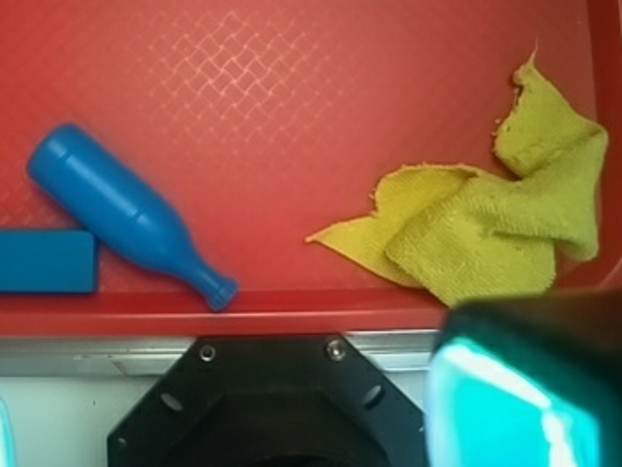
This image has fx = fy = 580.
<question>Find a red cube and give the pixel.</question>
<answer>I can't spot any red cube.</answer>
<question>depth of the surface at (187,71)
Use a full sentence.</question>
<answer>From where the picture was taken, the surface at (187,71) is about 27.7 centimetres away.</answer>
<question>For this image, is the camera closer to the smooth solid-blue rectangular block or not, when compared with the surface at (393,356)? Answer yes or no.</question>
<answer>yes</answer>
<question>Locate a blue bottle-shaped pin and estimate the distance from the camera (cm).</question>
<answer>(129,217), 25.0 centimetres</answer>
<question>Give the pixel coordinates of a crumpled yellow cloth.</question>
<answer>(483,214)</answer>
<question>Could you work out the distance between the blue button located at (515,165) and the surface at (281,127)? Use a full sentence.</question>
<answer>I can't see the blue button here.</answer>
